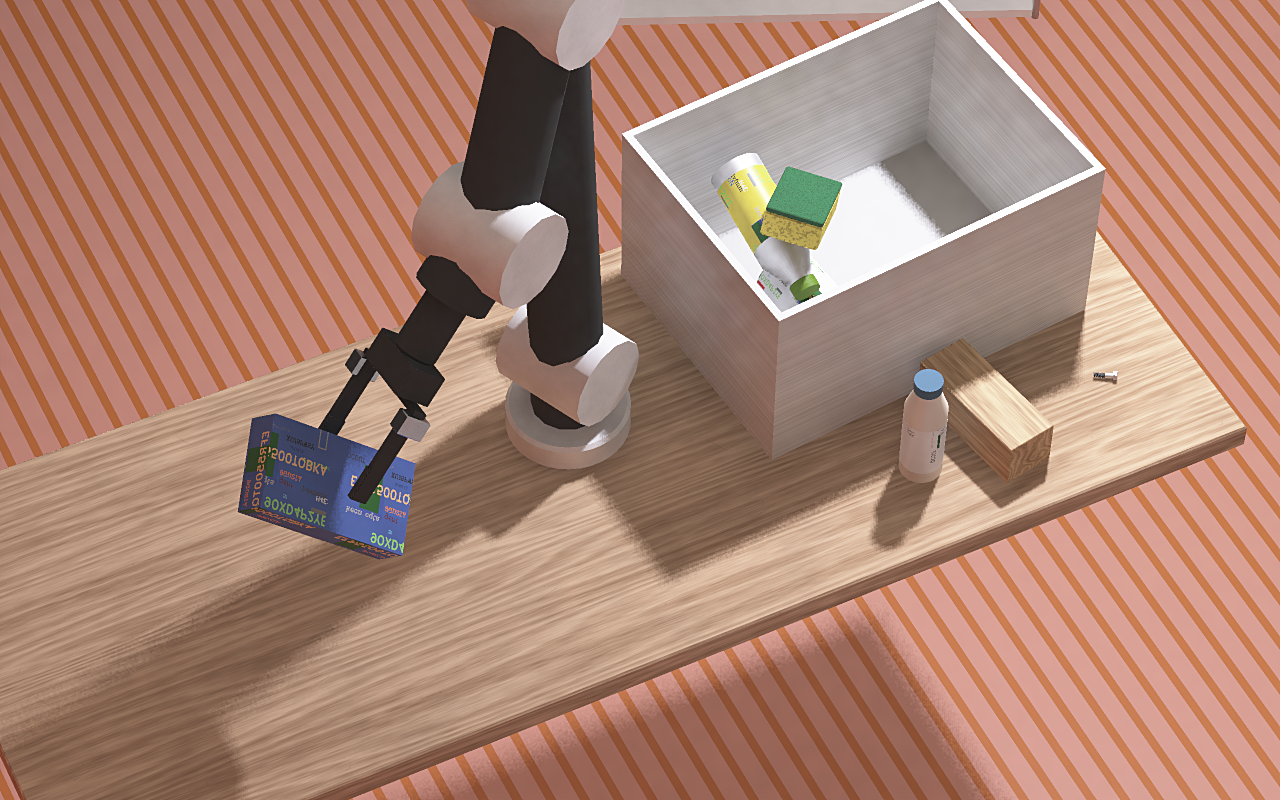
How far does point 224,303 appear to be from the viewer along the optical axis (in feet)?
17.558

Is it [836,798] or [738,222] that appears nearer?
[738,222]

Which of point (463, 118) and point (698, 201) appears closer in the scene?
point (698, 201)

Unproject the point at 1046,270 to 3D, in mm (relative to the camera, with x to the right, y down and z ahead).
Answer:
(426, -136, 4105)

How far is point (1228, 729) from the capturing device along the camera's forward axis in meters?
4.912

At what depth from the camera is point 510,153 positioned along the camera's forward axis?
3599 mm

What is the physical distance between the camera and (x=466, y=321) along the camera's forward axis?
418.4 cm

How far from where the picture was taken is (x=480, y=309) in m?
3.658

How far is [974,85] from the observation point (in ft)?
13.765

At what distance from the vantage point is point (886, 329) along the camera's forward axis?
13.171ft

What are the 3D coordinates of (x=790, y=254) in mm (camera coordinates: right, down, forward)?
(157, -152, 4084)

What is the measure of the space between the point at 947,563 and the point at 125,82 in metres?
1.425

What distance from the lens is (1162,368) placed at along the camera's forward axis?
4149mm

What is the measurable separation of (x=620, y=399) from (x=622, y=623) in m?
0.249

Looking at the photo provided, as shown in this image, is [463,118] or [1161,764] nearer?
[1161,764]

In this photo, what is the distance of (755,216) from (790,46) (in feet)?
5.294

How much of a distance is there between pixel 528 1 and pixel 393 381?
0.390 meters

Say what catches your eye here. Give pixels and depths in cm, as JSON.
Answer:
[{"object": "sponge", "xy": [801, 208], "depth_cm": 403.5}]
